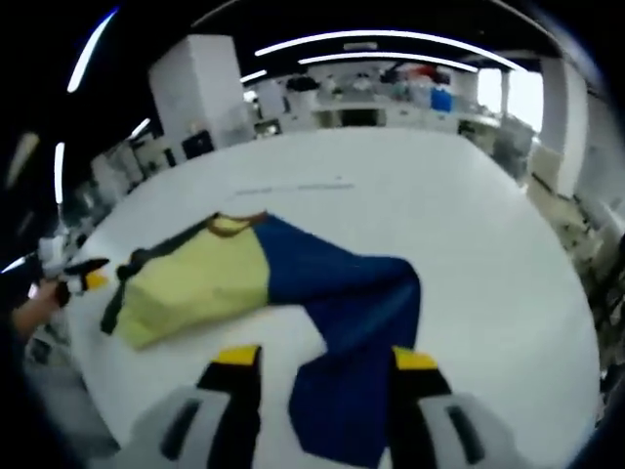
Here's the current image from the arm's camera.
Which is further off, the spot at 282,401 or the spot at 232,390?

Comparing the spot at 282,401 with the spot at 232,390, the object at greater depth is the spot at 282,401.

From the camera, how far is the spot at 289,140?

The spot at 289,140 is at a depth of 77.6cm.

Given 40cm, is the spot at 187,302 nearer the camera than that?

Yes.

From this vantage point, how far off is the spot at 492,196?

The distance from the camera to the spot at 492,196 is 30.3cm.

Give an estimate of the distance between the spot at 282,401 and the spot at 187,302.

The spot at 187,302 lies at a distance from the spot at 282,401 of about 14.0cm.

Is the spot at 274,425 farther from the camera than the spot at 226,213?

No.

What's the length of the vector from the spot at 289,140 to the spot at 226,213?

The estimated distance from the spot at 226,213 to the spot at 289,140 is 56.3cm.

